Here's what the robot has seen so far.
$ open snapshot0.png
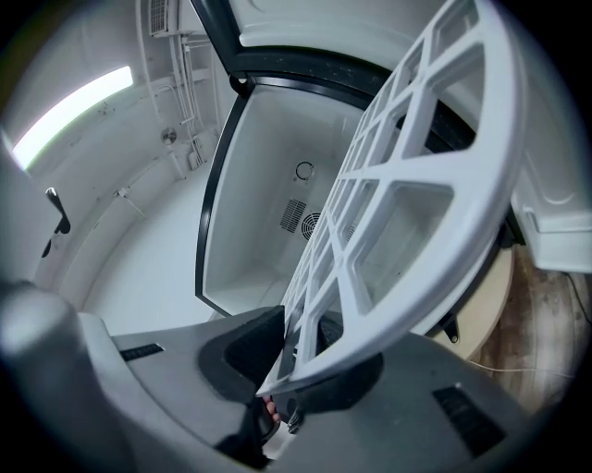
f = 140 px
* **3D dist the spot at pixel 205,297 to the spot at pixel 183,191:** 194.1 centimeters
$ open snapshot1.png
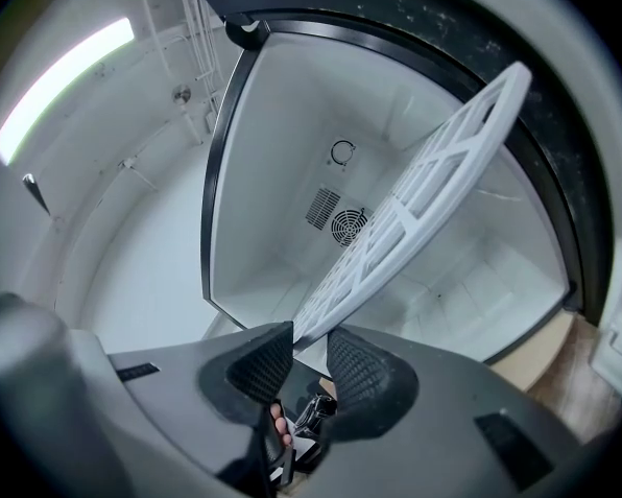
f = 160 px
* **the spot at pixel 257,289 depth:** 32.5 centimeters
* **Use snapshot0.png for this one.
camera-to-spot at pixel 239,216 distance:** 25.0 centimeters
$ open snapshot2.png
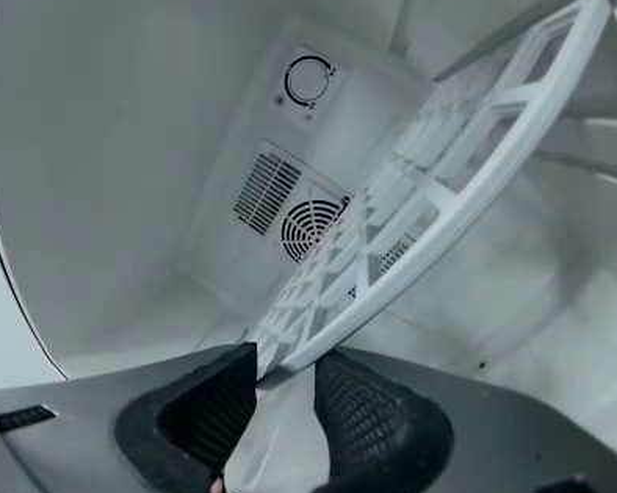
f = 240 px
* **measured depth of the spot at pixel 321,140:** 20.9 centimeters
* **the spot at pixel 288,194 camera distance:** 24.0 centimeters
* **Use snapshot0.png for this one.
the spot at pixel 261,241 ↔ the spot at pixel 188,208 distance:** 157.0 centimeters
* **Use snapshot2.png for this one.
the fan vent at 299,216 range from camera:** 24.6 centimeters
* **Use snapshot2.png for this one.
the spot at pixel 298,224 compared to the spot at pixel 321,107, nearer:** The spot at pixel 321,107
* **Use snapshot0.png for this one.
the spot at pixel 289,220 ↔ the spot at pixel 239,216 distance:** 16.2 centimeters
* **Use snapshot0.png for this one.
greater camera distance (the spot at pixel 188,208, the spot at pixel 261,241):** The spot at pixel 188,208
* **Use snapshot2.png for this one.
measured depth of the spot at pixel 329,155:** 21.4 centimeters
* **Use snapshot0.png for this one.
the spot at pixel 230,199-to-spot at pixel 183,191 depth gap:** 131.4 centimeters
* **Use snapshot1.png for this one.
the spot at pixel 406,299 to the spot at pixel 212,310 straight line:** 130.6 centimeters
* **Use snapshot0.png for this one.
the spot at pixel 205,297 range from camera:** 25.2 centimeters
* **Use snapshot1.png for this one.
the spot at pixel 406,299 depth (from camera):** 34.8 centimeters
